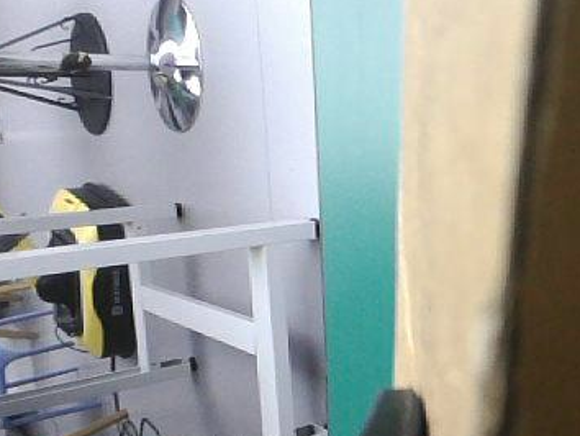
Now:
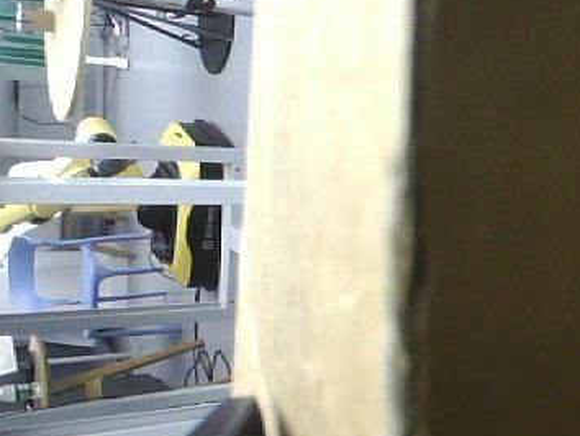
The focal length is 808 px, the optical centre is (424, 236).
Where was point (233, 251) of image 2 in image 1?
[149, 312]
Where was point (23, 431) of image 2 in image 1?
out of view
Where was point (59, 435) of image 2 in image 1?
out of view
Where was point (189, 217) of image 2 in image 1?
[93, 283]
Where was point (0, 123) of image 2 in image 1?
out of view
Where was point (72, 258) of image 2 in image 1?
out of view
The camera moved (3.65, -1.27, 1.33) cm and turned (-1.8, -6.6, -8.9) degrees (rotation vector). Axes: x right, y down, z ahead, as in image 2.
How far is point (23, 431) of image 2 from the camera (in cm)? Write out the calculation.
In image 1: out of view, so can't triangulate
Depth ≈ 200.8 cm
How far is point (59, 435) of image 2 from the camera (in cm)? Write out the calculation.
In image 1: out of view, so can't triangulate
Depth ≈ 197.7 cm
